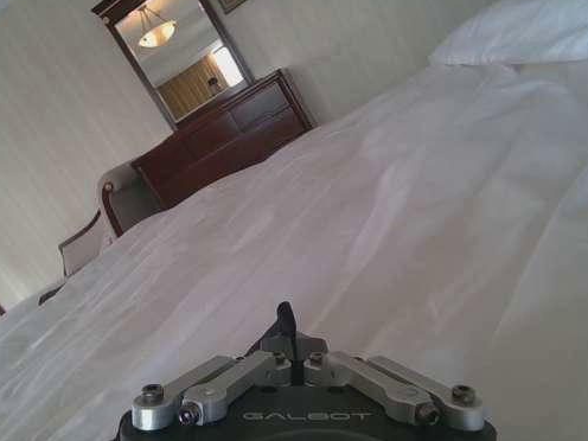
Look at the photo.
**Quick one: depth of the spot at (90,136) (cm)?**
352.7

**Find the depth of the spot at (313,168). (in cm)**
84.6

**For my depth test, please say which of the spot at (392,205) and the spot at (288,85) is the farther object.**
spot at (288,85)

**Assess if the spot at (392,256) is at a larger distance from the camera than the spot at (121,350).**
nope

